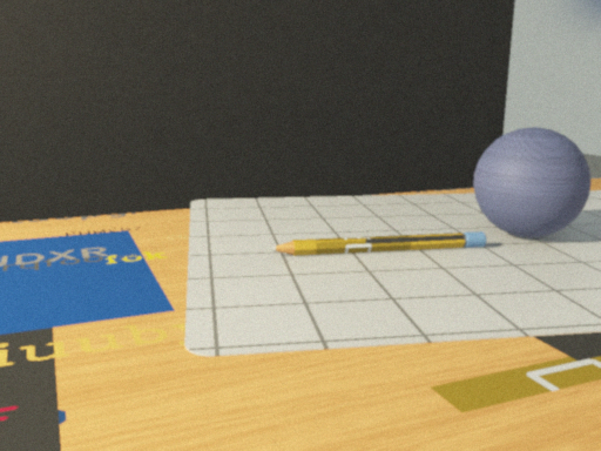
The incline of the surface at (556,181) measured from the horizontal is 78 degrees.
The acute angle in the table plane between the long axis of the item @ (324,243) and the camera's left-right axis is 11 degrees.
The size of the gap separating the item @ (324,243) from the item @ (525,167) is 1.6 cm.
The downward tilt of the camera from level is 14 degrees.
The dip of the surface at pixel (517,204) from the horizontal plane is 76 degrees.
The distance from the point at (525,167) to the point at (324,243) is 12.7 cm.
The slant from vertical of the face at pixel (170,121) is 0 degrees.
